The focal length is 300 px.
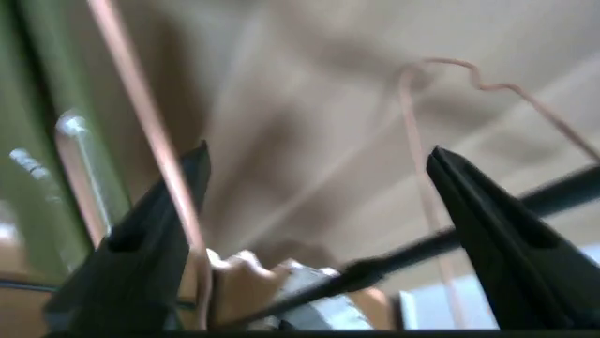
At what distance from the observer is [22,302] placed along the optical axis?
763mm

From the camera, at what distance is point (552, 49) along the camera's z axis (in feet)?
1.23

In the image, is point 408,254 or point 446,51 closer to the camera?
point 408,254

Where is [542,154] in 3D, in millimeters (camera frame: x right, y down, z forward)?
(450, -31, 559)

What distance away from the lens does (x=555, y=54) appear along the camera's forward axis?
1.251 ft

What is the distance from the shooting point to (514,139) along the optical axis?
0.53 m

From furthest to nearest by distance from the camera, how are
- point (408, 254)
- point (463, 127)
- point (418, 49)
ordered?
1. point (463, 127)
2. point (418, 49)
3. point (408, 254)

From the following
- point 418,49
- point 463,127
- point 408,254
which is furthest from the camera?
point 463,127

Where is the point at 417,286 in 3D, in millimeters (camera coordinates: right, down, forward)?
(453, 446, 1166)

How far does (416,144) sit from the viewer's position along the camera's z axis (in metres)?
0.53

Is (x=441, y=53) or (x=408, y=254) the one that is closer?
(x=408, y=254)

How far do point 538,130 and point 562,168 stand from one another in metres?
0.15

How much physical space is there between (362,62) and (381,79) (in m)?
0.04

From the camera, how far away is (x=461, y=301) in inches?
39.88

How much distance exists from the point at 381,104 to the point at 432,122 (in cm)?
10.3

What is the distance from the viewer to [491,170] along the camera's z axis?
23.52 inches

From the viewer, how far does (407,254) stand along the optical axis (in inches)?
9.52

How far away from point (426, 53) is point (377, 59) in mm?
57

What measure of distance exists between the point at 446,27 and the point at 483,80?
0.385ft

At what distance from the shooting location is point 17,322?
746mm

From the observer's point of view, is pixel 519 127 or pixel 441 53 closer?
pixel 441 53

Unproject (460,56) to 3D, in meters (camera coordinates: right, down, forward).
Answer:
(0.196, -0.139, 0.368)

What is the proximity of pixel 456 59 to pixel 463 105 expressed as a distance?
4.08 inches
